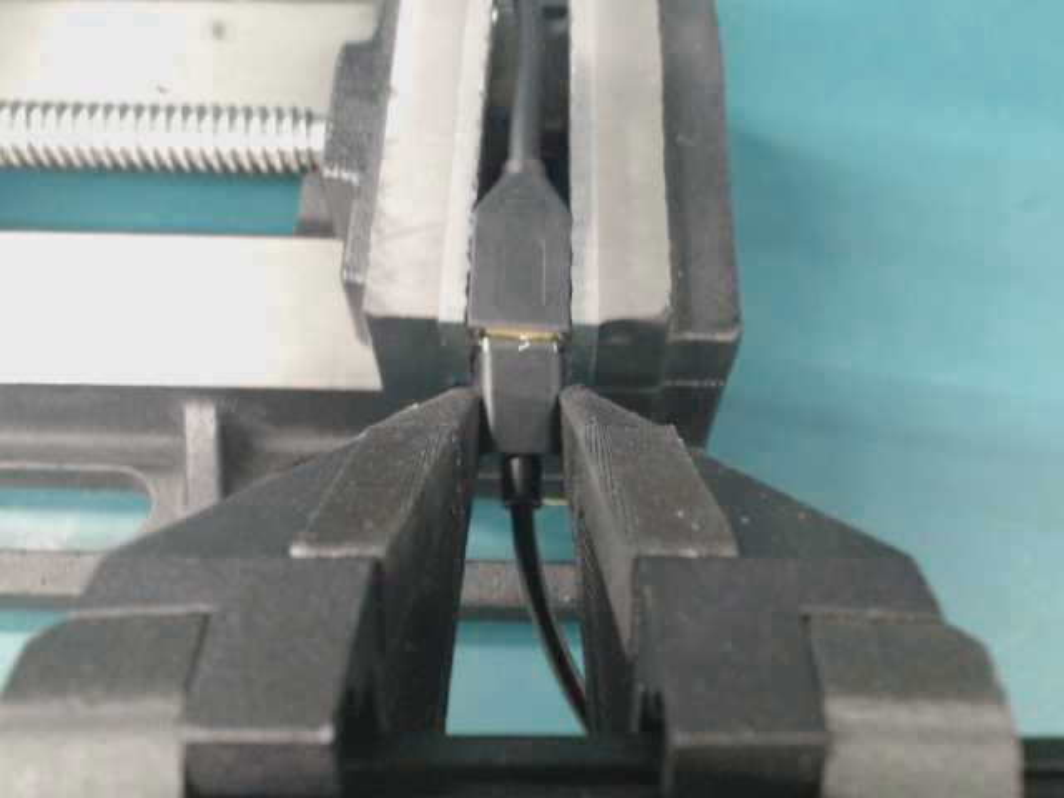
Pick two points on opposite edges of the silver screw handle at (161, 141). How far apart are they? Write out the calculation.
Physical span ≈ 1.3 cm
Endpoints: (161, 170), (163, 105)
Apparent span = √((163 - 161)² + (170 - 105)²) = 65 px
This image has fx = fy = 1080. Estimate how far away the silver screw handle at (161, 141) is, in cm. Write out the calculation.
Distance = focal length × physical span / apparent span = 1080 × 1.3 / 65 = 21.6 cm
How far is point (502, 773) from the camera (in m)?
0.077
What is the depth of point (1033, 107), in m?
0.289
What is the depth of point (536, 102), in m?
0.203
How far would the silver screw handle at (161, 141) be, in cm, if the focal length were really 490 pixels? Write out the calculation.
Distance = focal length × physical span / apparent span = 490 × 1.3 / 65 = 9.8 cm
